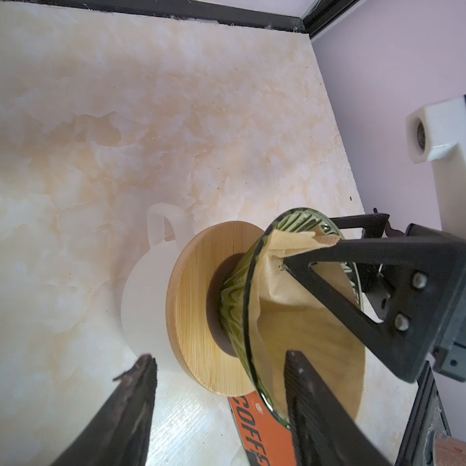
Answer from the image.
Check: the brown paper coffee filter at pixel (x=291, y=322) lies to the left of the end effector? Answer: No
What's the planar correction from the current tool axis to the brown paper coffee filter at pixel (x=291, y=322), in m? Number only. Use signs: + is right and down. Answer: (0.046, 0.036)
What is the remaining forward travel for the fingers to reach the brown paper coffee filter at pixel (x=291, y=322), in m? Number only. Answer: 0.055
